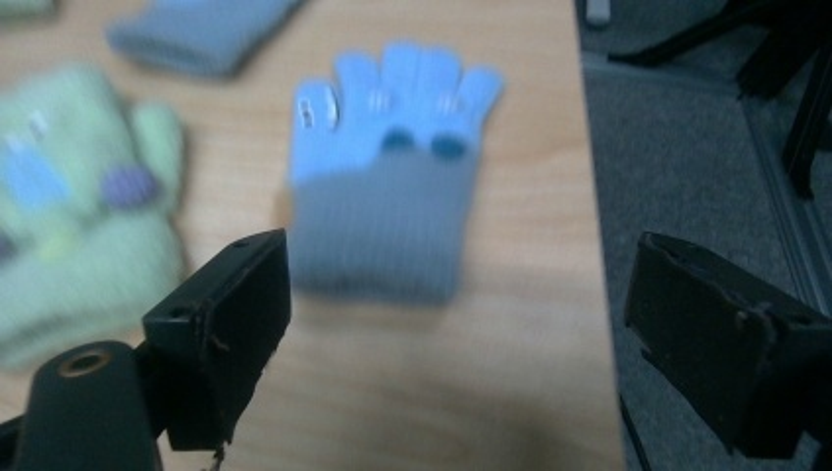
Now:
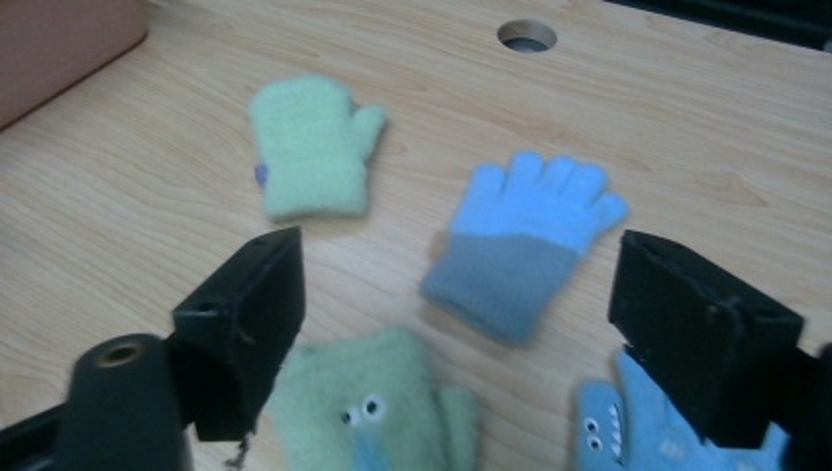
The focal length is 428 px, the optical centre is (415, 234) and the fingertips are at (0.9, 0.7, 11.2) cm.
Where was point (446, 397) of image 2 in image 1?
[138, 116]
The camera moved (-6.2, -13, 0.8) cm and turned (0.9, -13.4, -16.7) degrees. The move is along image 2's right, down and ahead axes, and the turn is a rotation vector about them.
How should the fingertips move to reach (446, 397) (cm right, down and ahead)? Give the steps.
In image 1: (138, 116)
Lens distortion: small
Corrected for the turn = (138, 116) rotated by (-0.9, 13.4, 16.7) degrees = (301, 81)
Parallax in y = 81 - 397 = -316 px
Pixels from centre = 81 - 234 = -153 px
Depth = (focal length * move down - pixels from centre * move ahead) / parallax = (428 * (-13) - (-153) * 0.8) / (-316) = (-5564 - (-122.4)) / (-316) = -5441.6 / (-316) = 17.2 cm
Right of the camera = (x - centre x) * depth / focal length = (446 - 415) * 17.2 / 428 = 1.2 cm
Down from the camera = (y - centre y) * depth / focal length = (397 - 234) * 17.2 / 428 = 6.6 cm
From the fingertips = (right, down, depth) - fingertips = (1.2, 6.6, 17.2) - (0.9, 0.7, 11.2) = (0.3, 5.9, 6.0) cm
Between the fingers? no
